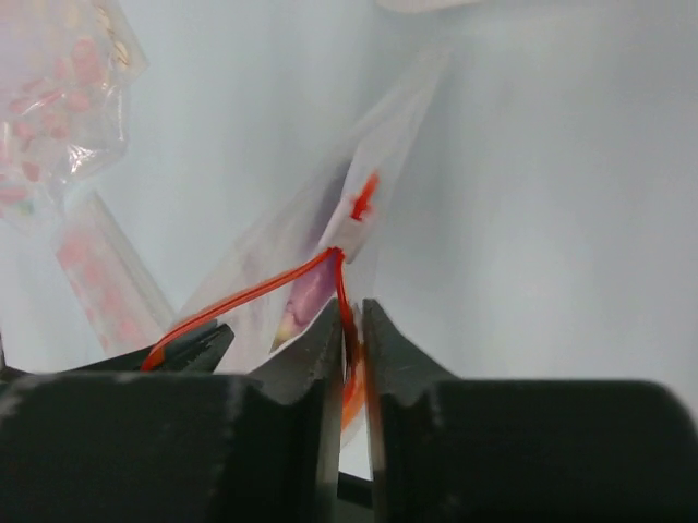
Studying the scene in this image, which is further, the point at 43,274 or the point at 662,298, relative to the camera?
the point at 43,274

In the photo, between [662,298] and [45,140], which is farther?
[45,140]

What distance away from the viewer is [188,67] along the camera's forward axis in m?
0.427

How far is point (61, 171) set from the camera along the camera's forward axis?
50.1 centimetres

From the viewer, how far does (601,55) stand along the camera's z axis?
0.988 ft

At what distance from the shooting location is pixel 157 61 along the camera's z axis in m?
0.439

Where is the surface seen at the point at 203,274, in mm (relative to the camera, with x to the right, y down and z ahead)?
(-171, 5, 468)

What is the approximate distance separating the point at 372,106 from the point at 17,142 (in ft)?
1.460

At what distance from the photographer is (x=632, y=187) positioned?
31.0cm

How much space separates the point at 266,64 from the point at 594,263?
0.337m

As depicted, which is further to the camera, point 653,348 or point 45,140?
point 45,140

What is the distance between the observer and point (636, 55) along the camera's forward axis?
0.965 feet

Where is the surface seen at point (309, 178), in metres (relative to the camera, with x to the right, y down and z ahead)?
(-0.045, -0.087, 0.401)

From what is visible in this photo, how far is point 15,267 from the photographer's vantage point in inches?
23.05

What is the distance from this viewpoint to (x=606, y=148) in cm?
31.1

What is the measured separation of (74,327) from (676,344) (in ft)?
2.201

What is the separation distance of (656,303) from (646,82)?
6.36 inches
